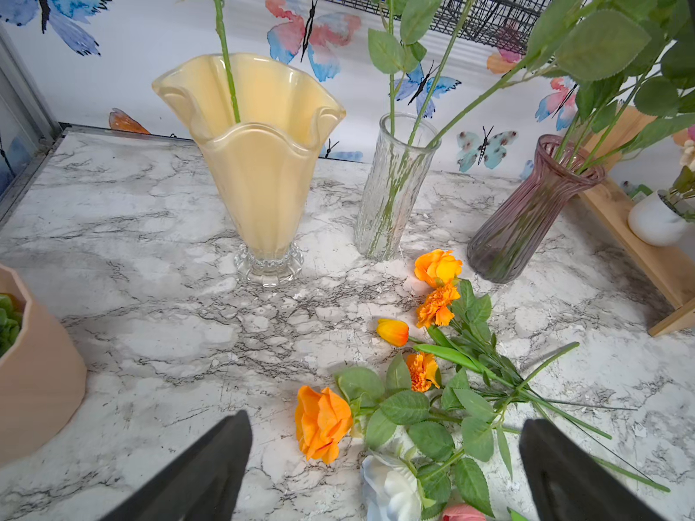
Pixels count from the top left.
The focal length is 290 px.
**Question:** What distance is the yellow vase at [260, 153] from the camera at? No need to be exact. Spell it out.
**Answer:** twenty-four centimetres

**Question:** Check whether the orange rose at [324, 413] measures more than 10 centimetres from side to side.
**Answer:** no

